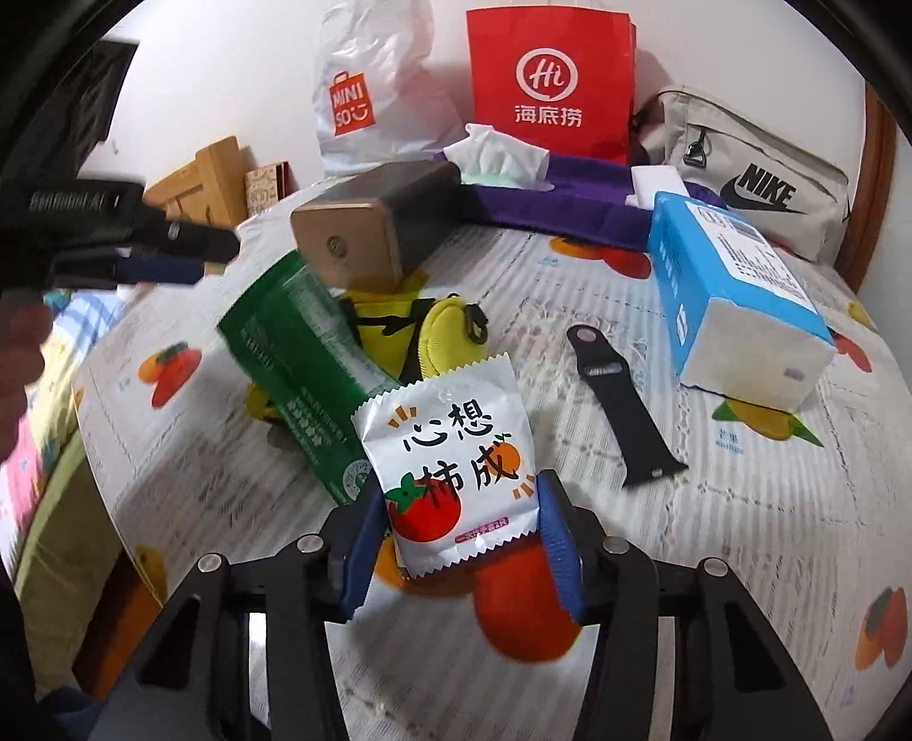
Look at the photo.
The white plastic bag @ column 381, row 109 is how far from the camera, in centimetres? 36.6
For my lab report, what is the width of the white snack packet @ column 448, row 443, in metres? 0.051
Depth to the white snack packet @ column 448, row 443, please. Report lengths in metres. 0.110
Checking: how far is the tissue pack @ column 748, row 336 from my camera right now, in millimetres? 118
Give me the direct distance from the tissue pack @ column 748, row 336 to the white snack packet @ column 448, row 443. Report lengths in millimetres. 139
